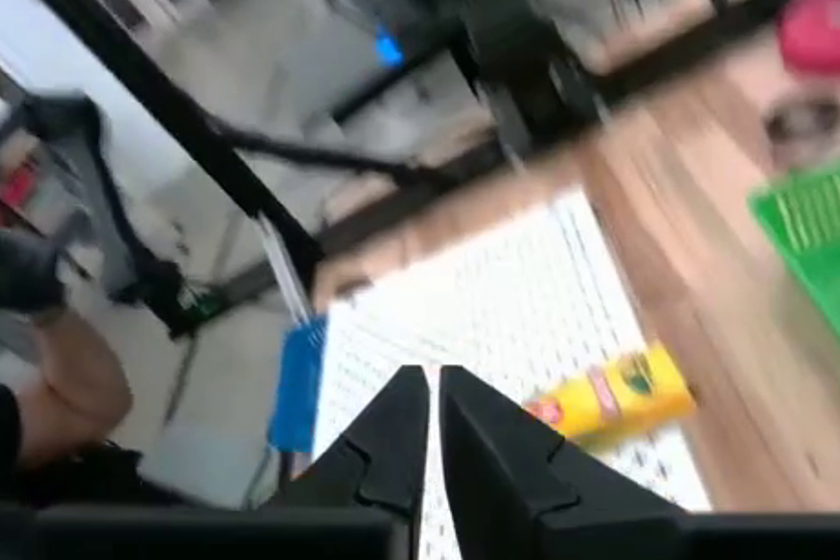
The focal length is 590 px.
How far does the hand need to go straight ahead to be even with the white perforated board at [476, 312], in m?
It's 0.264m.

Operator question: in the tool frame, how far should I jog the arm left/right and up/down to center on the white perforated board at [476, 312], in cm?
You'd move 5.5cm to the right and 9.7cm down.

